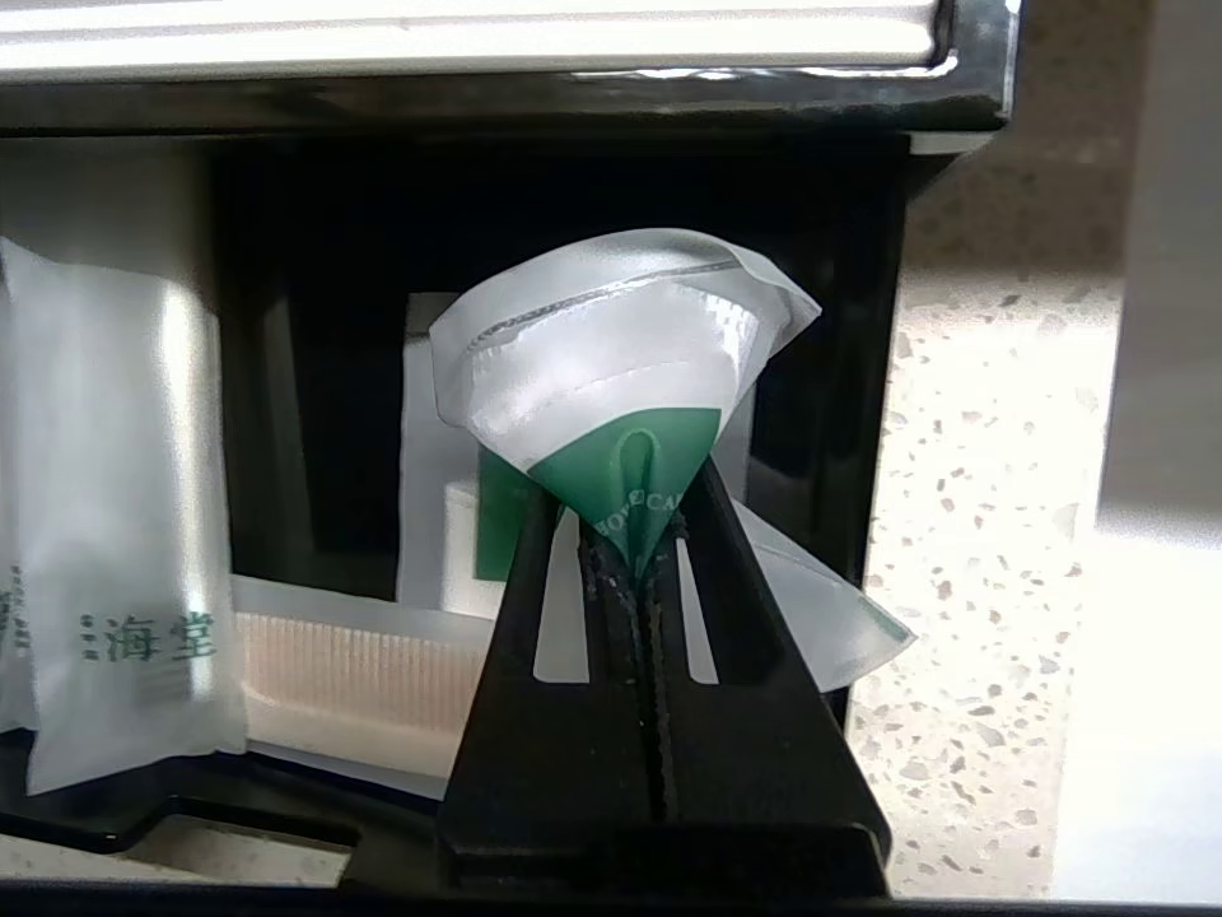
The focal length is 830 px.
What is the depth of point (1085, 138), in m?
0.15
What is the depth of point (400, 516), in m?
0.17
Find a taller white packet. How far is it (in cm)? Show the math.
Location: (116, 348)
Endpoints: (14, 469), (221, 457)
Size in pixels = √((221 − 14)² + (469 − 457)²) = 207 px
Physical size ≈ 4.1 cm
Distance from the camera = focal length × physical size / size in pixels = 830 × 4.1 / 207 = 16.4 cm
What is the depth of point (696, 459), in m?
0.11
